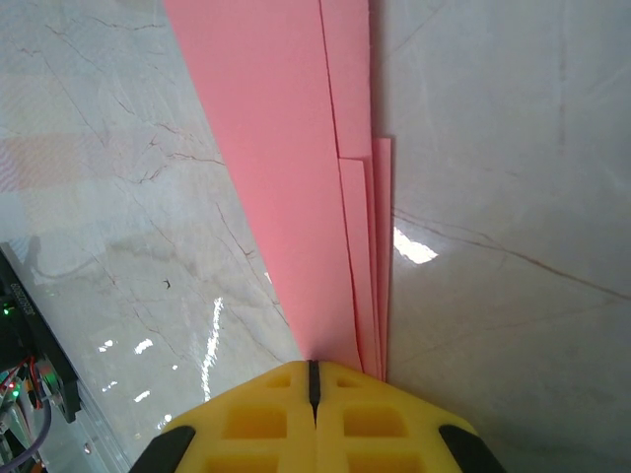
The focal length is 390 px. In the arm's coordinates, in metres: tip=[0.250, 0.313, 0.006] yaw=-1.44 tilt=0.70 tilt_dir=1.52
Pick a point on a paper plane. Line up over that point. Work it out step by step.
Paper plane: pixel (276, 148)
Going straight down, the gripper lands at: (323, 378)
Offset right in the picture: about -0.010 m
Offset up in the picture: about 0.055 m
Picture right, in the arm's axes = (cos(yaw), sin(yaw)) = (cos(-1.44), sin(-1.44)) = (0.130, -0.991)
Picture up, in the arm's axes = (-sin(yaw), cos(yaw)) = (0.991, 0.130)
Move = offset right * picture right + offset up * picture up = -0.010 * (0.130, -0.991) + 0.055 * (0.991, 0.130) = (0.053, 0.017) m
Goal = tip + move = (0.250, 0.313) + (0.053, 0.017) = (0.303, 0.330) m
Distance to move = sqrt(0.053^2 + 0.017^2) = 0.056 m
Lined up already (within 0.02 m)? 0.056 >= 0.02, so no
